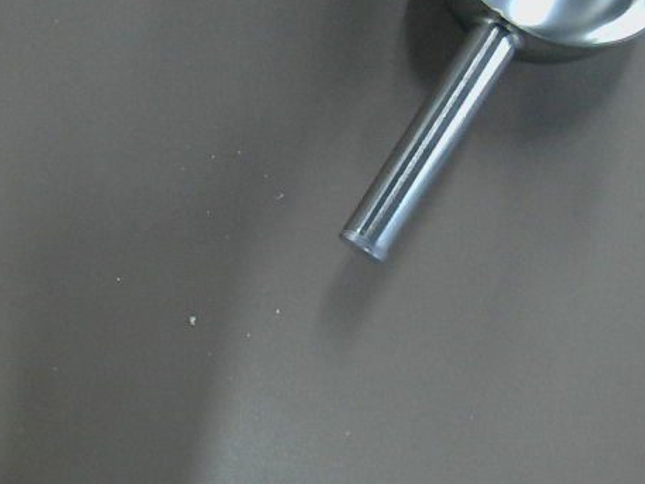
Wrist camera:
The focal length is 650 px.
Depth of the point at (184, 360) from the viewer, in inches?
11.1
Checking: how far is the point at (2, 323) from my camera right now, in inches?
11.0
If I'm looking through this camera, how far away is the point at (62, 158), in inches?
10.9
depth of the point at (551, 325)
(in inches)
11.2
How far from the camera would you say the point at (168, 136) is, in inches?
10.9
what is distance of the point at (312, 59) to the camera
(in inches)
10.9
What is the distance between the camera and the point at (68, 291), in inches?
11.0
